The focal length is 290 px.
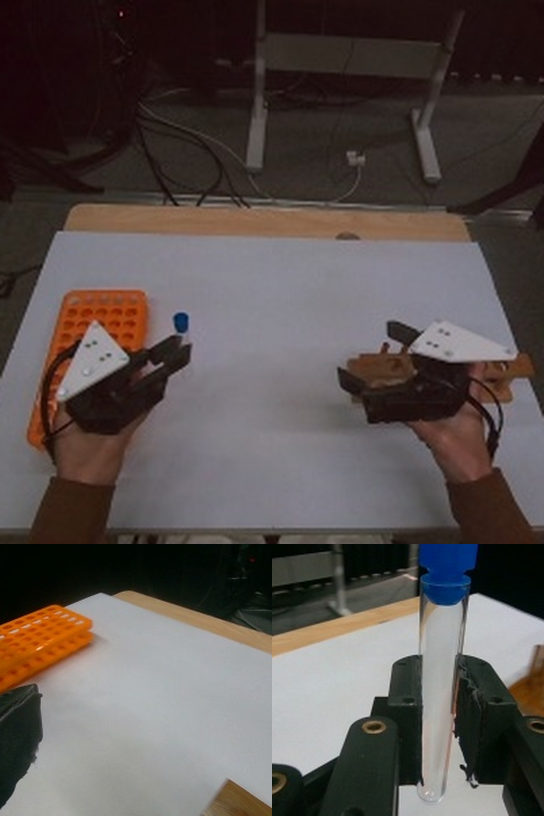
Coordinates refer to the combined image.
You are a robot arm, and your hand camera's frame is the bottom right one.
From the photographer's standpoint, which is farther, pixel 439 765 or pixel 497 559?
pixel 497 559

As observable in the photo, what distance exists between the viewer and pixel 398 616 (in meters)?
0.612

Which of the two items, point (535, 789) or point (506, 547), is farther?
point (506, 547)

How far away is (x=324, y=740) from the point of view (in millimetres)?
316

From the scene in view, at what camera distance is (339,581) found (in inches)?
72.27

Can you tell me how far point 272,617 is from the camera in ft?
6.134

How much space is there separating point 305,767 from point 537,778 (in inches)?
10.63

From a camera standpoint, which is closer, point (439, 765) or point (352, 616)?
point (439, 765)

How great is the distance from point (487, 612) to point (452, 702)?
558 millimetres

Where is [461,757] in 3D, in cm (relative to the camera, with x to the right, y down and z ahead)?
(5.5, 8.1, 31.0)

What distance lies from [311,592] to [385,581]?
2.146ft

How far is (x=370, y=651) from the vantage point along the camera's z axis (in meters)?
0.462

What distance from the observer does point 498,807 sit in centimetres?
26.7

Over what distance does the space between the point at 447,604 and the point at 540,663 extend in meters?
0.354

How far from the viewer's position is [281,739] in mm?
315

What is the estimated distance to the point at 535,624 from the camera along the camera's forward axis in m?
0.579

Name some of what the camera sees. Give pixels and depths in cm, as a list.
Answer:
- capped tube (443, 665): 8.5 cm

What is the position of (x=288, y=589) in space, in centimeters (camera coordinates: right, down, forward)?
(-89.5, -68.3, 219.6)
